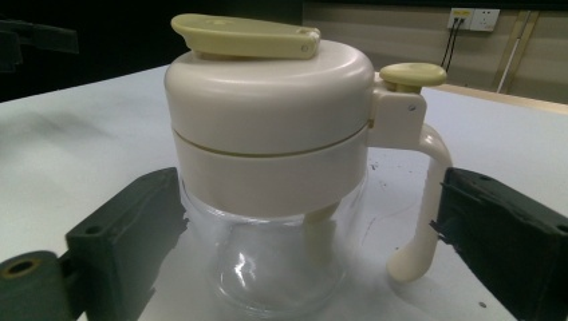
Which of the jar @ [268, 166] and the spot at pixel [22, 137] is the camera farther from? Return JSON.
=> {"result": "spot at pixel [22, 137]"}
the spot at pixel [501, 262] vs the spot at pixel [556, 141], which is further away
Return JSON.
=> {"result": "spot at pixel [556, 141]"}
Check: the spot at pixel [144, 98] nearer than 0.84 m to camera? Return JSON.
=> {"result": true}
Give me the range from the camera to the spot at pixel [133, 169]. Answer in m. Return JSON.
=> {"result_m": 0.255}
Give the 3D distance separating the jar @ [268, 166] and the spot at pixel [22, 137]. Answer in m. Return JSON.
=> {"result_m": 0.356}
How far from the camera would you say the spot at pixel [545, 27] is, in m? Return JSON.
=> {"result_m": 1.088}
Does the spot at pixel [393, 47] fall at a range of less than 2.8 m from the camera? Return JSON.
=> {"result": true}
